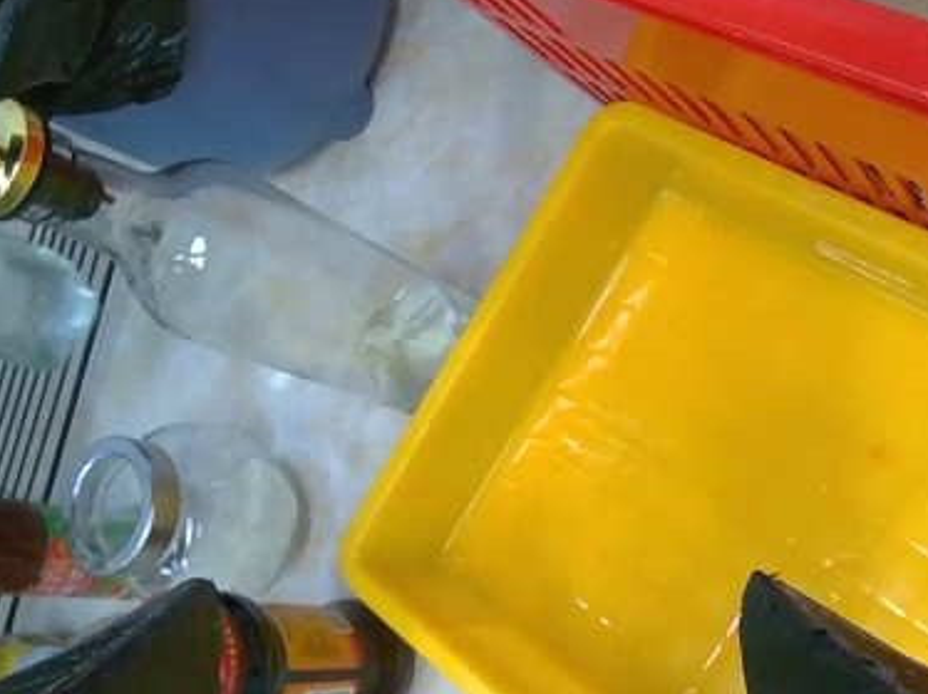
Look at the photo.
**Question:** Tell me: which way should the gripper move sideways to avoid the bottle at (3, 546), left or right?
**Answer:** Right

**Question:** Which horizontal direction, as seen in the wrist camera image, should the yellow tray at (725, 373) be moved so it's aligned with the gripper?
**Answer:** Left

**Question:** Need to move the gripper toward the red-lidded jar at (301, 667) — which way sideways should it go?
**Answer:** Left

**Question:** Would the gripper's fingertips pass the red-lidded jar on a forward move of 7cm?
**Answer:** No

